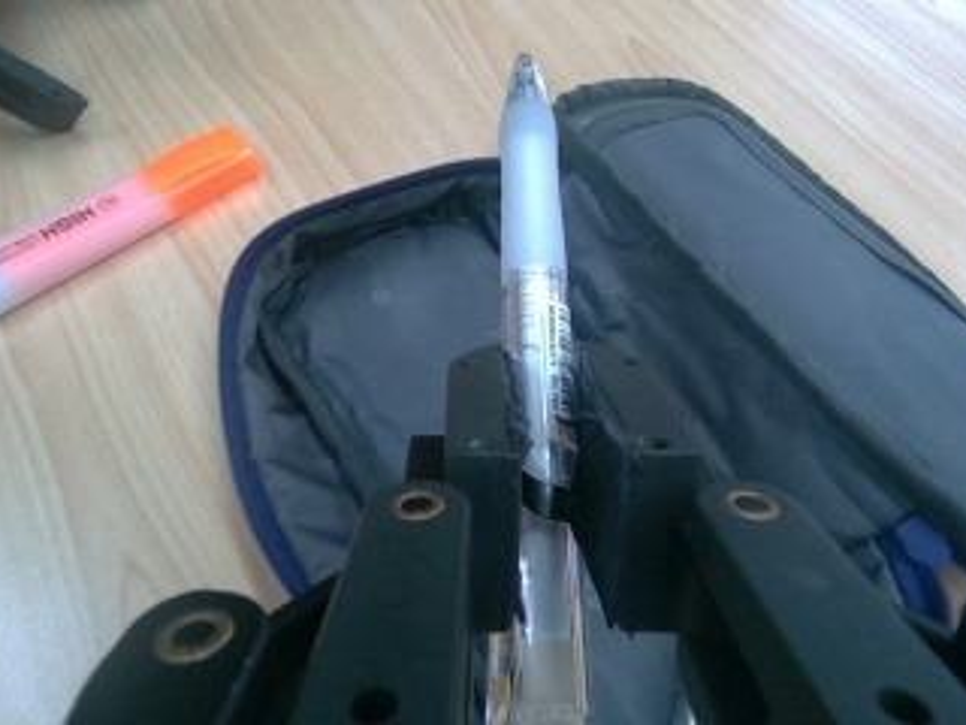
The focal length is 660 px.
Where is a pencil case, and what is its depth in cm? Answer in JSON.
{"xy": [861, 400], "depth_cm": 18.8}
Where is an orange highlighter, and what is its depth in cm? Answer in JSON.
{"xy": [4, 273], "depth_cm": 22.8}
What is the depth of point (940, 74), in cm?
32.1
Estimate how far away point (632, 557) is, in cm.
7.7
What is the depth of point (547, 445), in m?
0.099
